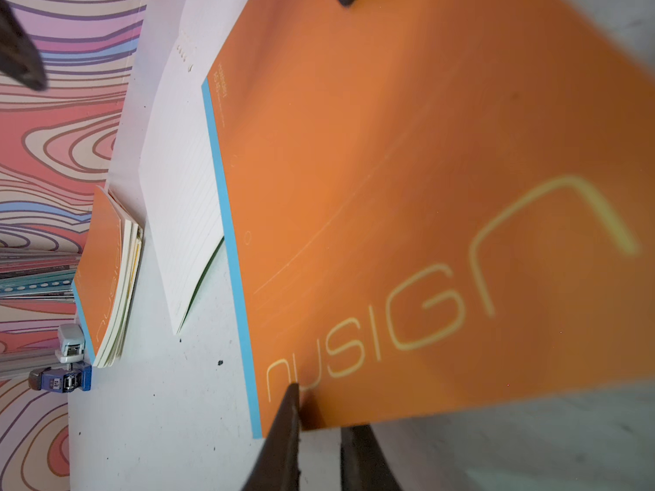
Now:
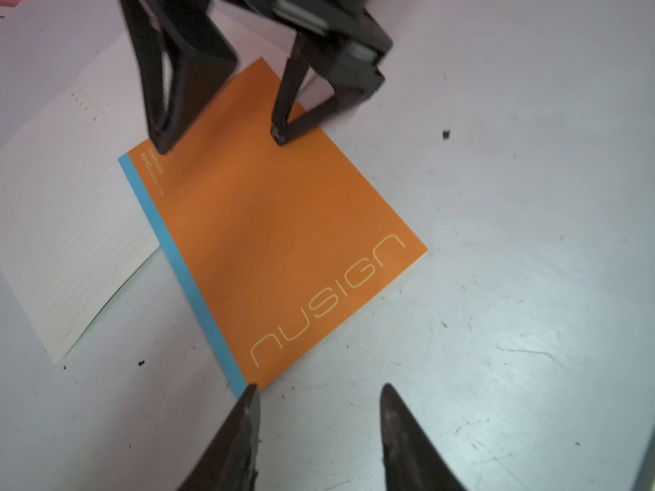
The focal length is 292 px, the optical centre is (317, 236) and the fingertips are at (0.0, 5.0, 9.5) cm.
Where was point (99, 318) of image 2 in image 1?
[196, 297]
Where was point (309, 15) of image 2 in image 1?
out of view
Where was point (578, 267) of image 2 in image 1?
out of view
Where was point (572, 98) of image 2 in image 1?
out of view
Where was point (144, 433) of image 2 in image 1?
[223, 444]
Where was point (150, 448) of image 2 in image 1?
[226, 463]
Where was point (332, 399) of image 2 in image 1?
out of view
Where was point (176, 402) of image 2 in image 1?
[244, 426]
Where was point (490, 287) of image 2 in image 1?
out of view
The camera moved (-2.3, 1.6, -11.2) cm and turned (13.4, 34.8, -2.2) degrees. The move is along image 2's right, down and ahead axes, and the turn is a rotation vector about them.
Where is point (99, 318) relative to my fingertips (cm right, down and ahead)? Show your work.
In image 1: (196, 297)
Lens distortion: small
Corrected for the turn = (196, 297) rotated by (-13.4, -34.8, 2.2) degrees = (-195, 444)
Disparity in x = -195 − 99 = -294 px
Pixels from centre = -195 − 317 = -512 px
Depth = (focal length × move right − pixels from centre × move ahead) ÷ disparity = (292 × (-2.3) − (-512) × (-11.2)) ÷ (-294) = (-671.6 − 5734.4) ÷ (-294) = -6406 ÷ (-294) = 21.8 cm
Right of the camera ≈ -16.3 cm
Down from the camera ≈ 5.7 cm
Offset = (right, down, depth) − fingertips = (-16.3, 5.7, 21.8) − (0.0, 5.0, 9.5) = (-16.3, 0.7, 12.3) cm
Would the fingertips close on that exact spot? no
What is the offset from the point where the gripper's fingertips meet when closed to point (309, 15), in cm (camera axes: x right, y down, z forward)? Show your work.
In image 1: out of view, so can't triangulate
Estimated depth ≈ 12.2 cm
Right of the camera ≈ -0.3 cm
Down from the camera ≈ -8.7 cm
Offset = (right, down, depth) − fingertips = (-0.3, -8.7, 12.2) − (0.0, 5.0, 9.5) = (-0.3, -13.7, 2.7) cm
Would the fingertips close on that exact spot? no
